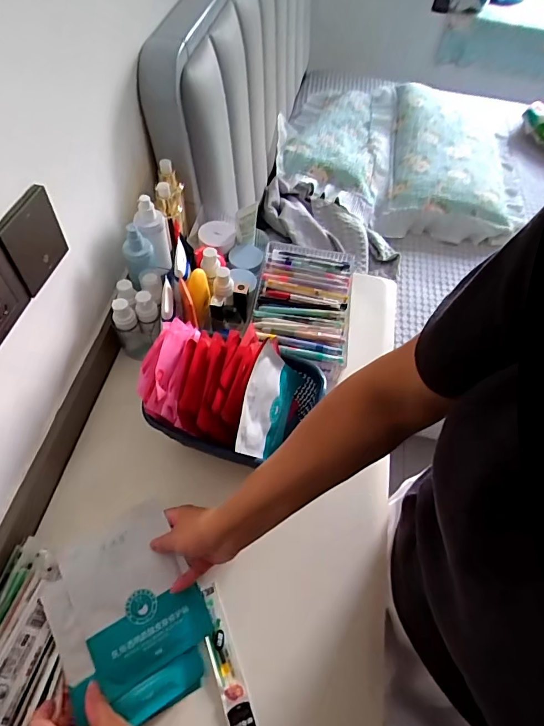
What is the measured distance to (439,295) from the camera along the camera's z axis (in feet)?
4.009

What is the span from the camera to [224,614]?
20.15 inches

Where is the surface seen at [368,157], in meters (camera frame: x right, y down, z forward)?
(0.291, -0.617, 1.295)

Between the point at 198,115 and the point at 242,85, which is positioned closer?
the point at 198,115

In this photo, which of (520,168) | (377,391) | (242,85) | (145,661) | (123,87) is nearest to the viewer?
(377,391)

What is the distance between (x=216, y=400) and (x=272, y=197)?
0.839 meters

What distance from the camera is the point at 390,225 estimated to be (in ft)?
4.157

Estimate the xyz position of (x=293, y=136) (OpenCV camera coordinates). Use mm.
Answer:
(66, -687, 1309)

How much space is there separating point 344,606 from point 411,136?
1.345 meters

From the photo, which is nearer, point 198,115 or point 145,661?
point 145,661

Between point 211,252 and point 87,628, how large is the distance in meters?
0.513

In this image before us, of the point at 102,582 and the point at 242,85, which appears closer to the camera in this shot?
the point at 102,582

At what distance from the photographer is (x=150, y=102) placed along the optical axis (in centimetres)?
66.9

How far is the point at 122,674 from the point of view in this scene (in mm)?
456

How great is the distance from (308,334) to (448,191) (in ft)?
2.878

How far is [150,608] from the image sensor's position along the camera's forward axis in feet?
1.613

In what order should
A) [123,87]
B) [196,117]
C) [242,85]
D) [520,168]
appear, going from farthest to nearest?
[520,168] > [242,85] > [196,117] > [123,87]

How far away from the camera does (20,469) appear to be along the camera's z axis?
0.519 meters

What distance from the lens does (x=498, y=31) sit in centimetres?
200.8

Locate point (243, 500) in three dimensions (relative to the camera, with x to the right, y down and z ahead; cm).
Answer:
(-2.9, 14.2, 44.3)

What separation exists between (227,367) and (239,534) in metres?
0.185

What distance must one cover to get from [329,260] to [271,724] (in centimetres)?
66.4

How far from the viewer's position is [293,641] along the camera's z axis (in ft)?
1.678
